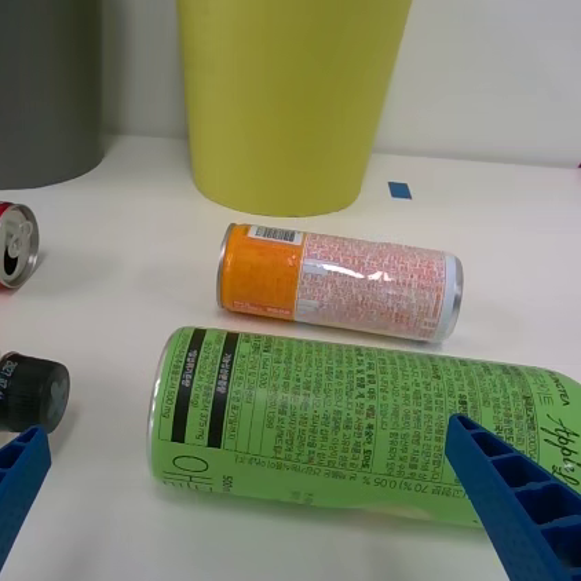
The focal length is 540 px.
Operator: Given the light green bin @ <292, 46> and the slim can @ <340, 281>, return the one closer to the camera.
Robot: slim can
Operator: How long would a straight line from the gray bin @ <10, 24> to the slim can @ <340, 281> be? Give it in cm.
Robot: 30.6
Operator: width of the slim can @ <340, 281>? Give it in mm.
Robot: 51
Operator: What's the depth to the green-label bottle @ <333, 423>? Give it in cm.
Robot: 18.8
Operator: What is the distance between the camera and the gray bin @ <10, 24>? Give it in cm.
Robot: 38.9
